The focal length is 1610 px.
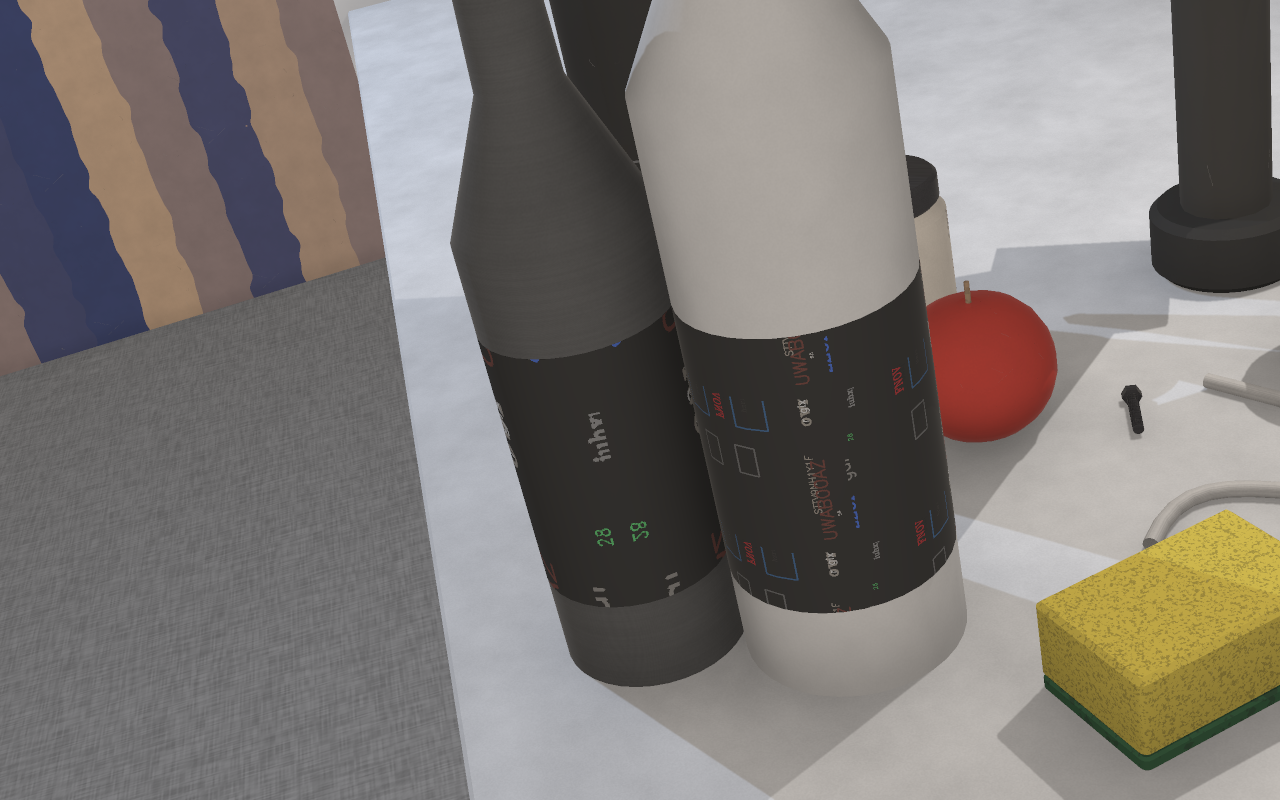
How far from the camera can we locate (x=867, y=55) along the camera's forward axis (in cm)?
50.2

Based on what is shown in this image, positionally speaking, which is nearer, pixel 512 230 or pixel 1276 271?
pixel 512 230

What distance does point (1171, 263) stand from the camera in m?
0.809

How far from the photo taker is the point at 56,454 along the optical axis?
3.000m

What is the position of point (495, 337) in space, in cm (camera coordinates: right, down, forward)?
(-5.1, -2.2, 56.8)

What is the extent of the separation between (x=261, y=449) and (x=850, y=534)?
240.0 centimetres

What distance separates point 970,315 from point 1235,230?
17.2 cm

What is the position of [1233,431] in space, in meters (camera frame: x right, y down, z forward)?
(0.258, 0.014, 0.699)

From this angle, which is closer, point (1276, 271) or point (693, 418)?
point (693, 418)

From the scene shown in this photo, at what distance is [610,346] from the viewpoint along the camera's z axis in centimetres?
56.0

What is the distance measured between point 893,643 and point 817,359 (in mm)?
125

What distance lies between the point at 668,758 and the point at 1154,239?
1.306 ft

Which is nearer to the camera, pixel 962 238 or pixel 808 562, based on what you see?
pixel 808 562

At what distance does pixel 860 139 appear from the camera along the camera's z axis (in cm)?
50.4

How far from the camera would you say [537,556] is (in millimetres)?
727

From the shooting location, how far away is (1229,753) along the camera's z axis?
1.773ft

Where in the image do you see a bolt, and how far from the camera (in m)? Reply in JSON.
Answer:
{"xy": [1132, 402], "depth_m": 0.723}

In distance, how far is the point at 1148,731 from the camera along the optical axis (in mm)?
532
